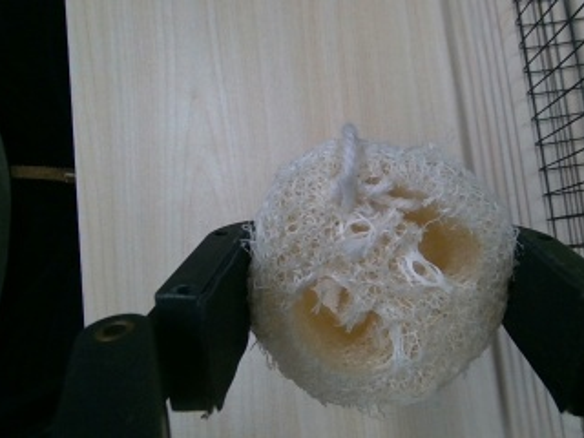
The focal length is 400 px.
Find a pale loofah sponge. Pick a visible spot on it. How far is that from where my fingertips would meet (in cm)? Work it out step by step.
Where the fingertips would meet: pixel (368, 241), depth ≈ 11.2 cm
Pale loofah sponge: pixel (384, 234), depth ≈ 7.3 cm
Ahead = object depth − fingertip depth = 7.3 − 11.2 = -3.9 cm
Right of the fingertips ≈ 0.0 cm
Down from the fingertips ≈ -0.4 cm
Distance = √(ahead² + right² + down²) = √((-3.9)² + 0.0² + (-0.4)²) = 3.9 cm
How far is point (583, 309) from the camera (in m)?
0.06
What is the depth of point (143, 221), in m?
0.21
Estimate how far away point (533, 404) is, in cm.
19.4
